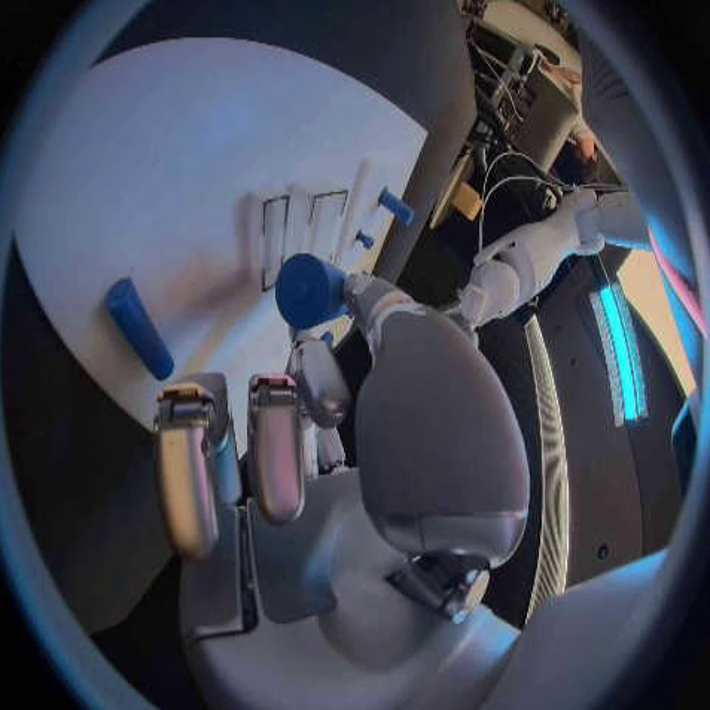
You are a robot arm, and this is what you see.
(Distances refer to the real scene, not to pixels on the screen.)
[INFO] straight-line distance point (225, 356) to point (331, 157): 148mm.
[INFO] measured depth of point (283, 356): 241mm.
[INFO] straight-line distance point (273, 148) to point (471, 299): 331mm.
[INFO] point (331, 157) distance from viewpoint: 117mm.
